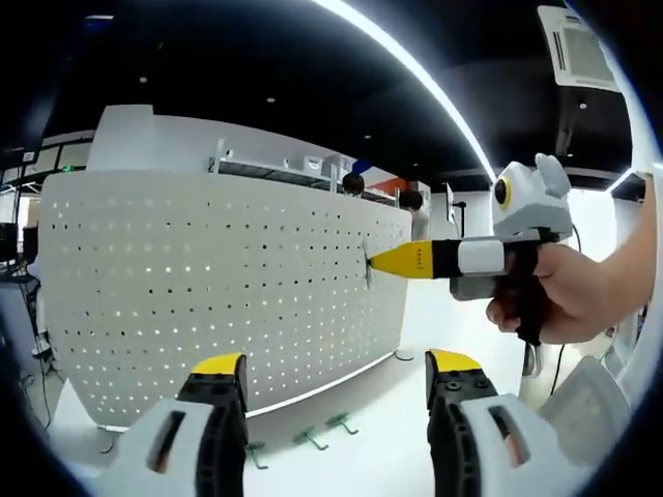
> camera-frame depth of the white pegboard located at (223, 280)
24.8cm
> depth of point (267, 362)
29.5cm
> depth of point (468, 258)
12.2cm
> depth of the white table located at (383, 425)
27.3cm
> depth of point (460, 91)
179.3cm
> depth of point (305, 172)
254.1cm
